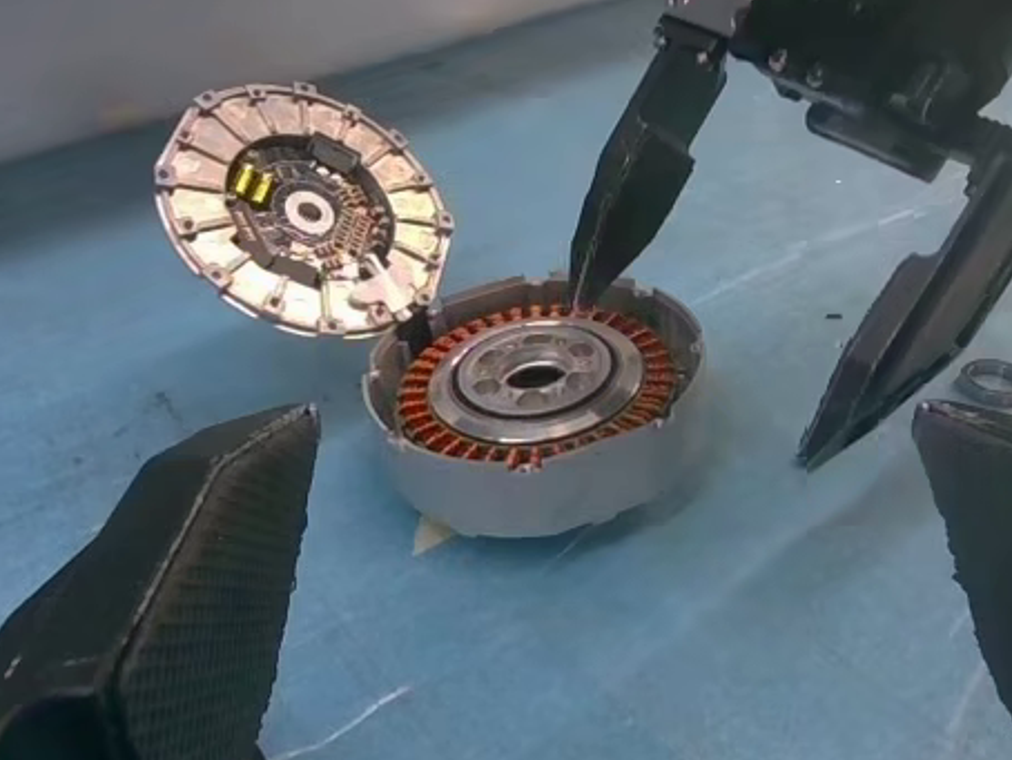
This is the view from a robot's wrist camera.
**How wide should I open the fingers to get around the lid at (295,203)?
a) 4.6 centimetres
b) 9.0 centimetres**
b

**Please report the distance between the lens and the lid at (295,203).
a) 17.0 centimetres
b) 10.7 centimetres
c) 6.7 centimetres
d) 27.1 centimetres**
d

